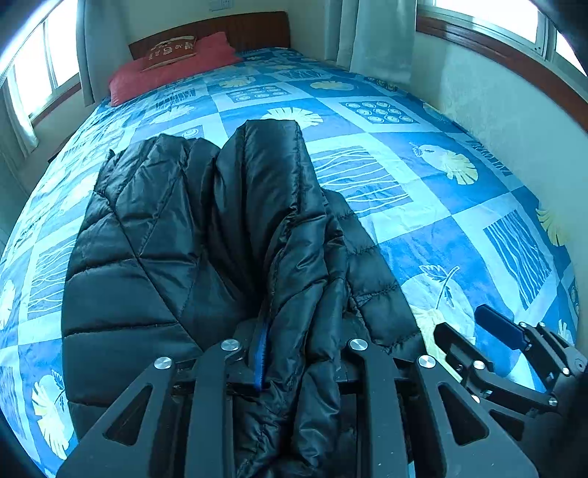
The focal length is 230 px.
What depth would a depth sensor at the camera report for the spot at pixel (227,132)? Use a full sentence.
The spot at pixel (227,132) appears at a camera distance of 395 millimetres.

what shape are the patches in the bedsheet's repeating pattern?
Roughly square

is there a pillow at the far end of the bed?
Yes, there is

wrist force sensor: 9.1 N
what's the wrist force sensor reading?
The wrist force sensor reads 9.1 N.

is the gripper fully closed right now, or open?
Open, fingers are apart

